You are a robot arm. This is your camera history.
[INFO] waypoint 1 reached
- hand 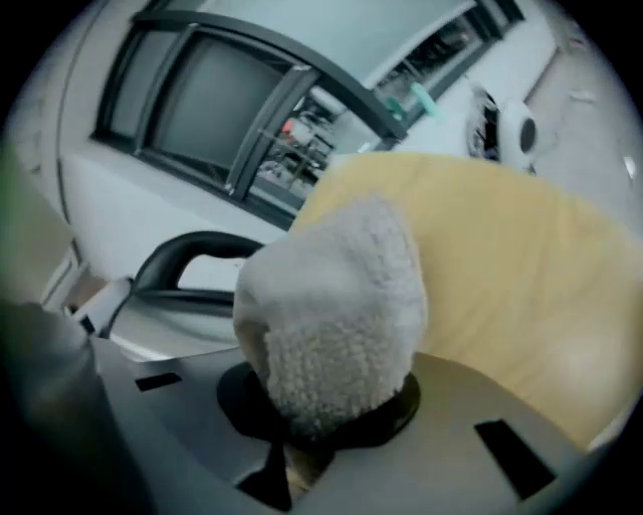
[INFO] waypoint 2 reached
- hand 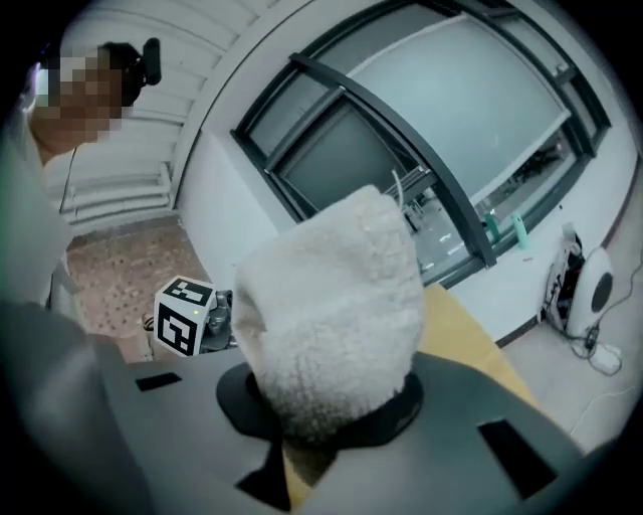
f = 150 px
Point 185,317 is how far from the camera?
118 mm
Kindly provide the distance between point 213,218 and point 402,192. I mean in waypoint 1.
912 mm
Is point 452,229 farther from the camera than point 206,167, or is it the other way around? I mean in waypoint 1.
point 206,167
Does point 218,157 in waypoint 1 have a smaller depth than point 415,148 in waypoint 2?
no
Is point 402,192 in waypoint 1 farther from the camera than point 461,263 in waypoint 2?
no
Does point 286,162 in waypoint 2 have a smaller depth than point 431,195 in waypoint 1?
no
